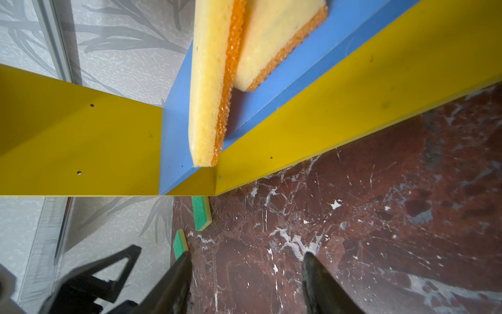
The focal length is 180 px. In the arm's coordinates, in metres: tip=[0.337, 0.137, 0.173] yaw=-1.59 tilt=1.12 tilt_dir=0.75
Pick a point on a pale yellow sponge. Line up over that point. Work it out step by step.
Pale yellow sponge: pixel (279, 22)
Where the gripper would land: (370, 230)
Error right in the picture ≈ 0.036 m (as if seen from straight overhead; perspective puts the point's pixel left of the landing spot)
Error up in the picture ≈ 0.113 m
Picture right, in the arm's axes = (cos(yaw), sin(yaw)) = (cos(-1.59), sin(-1.59)) = (-0.019, -1.000)
Picture up, in the arm's axes = (-sin(yaw), cos(yaw)) = (1.000, -0.019)
Move = error right × picture right + error up × picture up = 0.036 × (-0.019, -1.000) + 0.113 × (1.000, -0.019) = (0.112, -0.038) m
Target = tip + move = (0.337, 0.137) + (0.112, -0.038) = (0.449, 0.099) m
Length of the move = √(0.112² + (-0.038)²) = 0.118 m
Lined up before the move (within 0.02 m)? 0.118 ≥ 0.02, so no
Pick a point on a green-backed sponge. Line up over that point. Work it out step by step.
Green-backed sponge: pixel (203, 219)
Where the gripper would land: (370, 230)
Error right in the picture ≈ -0.379 m
Error up in the picture ≈ -0.011 m (as if seen from straight overhead; perspective puts the point's pixel above the landing spot)
Picture right, in the arm's axes = (cos(yaw), sin(yaw)) = (cos(-1.59), sin(-1.59)) = (-0.019, -1.000)
Picture up, in the arm's axes = (-sin(yaw), cos(yaw)) = (1.000, -0.019)
Move = error right × picture right + error up × picture up = -0.379 × (-0.019, -1.000) + (-0.011) × (1.000, -0.019) = (-0.004, 0.379) m
Target = tip + move = (0.337, 0.137) + (-0.004, 0.379) = (0.333, 0.516) m
Length of the move = √((-0.004)² + 0.379²) = 0.379 m
Lined up before the move (within 0.02 m)? 0.379 ≥ 0.02, so no
